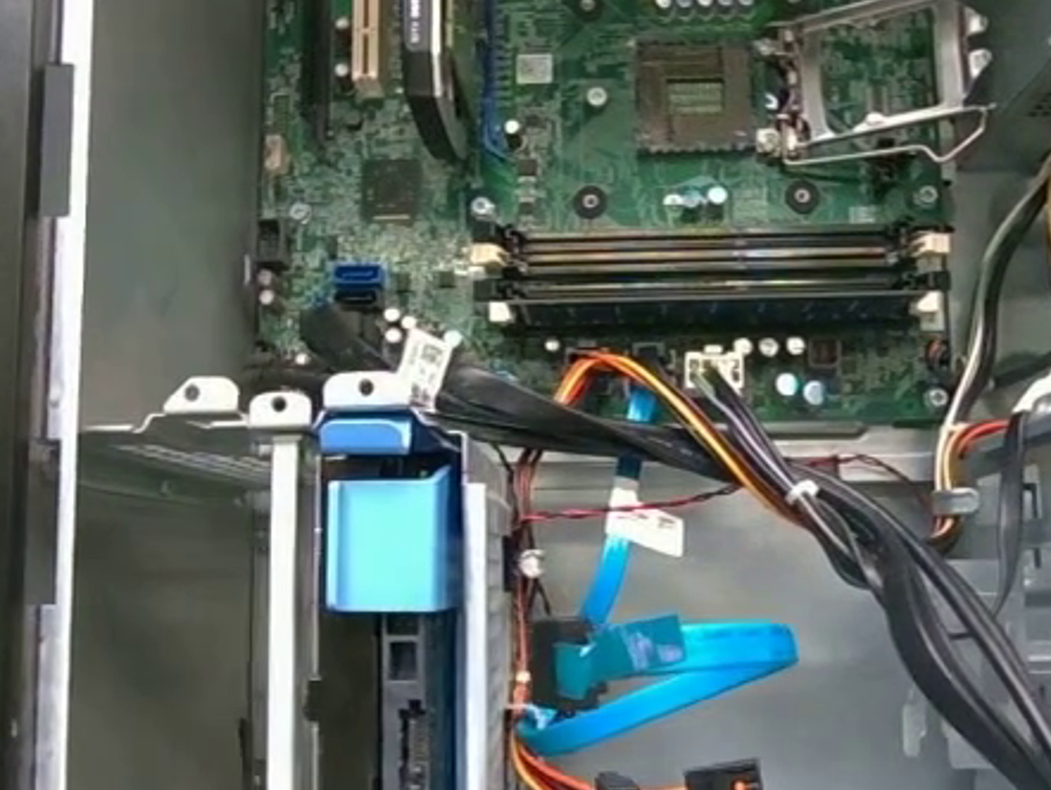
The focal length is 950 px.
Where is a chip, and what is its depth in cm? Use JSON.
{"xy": [695, 108], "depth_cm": 33.7}
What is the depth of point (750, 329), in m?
0.324
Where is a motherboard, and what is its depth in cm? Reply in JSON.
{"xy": [536, 115], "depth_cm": 34.0}
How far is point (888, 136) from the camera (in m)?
0.325
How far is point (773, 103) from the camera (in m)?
0.336
